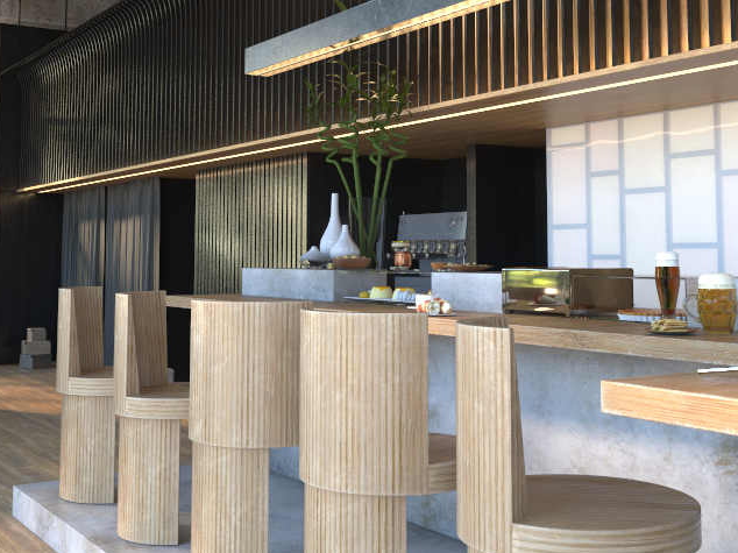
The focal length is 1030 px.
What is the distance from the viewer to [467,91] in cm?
509

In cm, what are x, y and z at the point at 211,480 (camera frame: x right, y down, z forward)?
(-53, 68, 359)

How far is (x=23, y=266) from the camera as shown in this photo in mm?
12472

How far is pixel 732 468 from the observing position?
122 inches

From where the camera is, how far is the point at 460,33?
5.19m

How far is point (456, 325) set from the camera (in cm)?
240

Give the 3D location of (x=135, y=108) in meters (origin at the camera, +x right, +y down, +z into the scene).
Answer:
(-2.09, -1.50, 9.17)

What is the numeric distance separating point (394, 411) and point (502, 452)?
614mm

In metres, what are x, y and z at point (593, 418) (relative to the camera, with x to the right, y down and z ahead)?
(0.77, 0.48, 3.59)

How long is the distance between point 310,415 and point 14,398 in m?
7.21

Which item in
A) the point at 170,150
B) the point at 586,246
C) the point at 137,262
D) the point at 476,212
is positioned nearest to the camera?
the point at 586,246

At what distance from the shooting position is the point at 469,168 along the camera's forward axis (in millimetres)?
7026

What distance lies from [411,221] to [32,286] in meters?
6.54

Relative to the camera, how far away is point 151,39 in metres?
8.81

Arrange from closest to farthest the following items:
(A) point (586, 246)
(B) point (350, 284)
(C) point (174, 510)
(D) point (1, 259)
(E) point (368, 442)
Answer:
1. (E) point (368, 442)
2. (C) point (174, 510)
3. (B) point (350, 284)
4. (A) point (586, 246)
5. (D) point (1, 259)

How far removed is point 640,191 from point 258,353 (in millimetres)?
2803

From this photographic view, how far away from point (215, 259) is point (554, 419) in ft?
18.2

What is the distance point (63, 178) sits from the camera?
36.0 feet

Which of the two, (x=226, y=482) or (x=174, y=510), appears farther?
(x=174, y=510)

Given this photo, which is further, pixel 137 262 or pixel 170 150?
pixel 137 262

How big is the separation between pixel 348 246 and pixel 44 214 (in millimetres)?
8332

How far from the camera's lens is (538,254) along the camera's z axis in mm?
7238
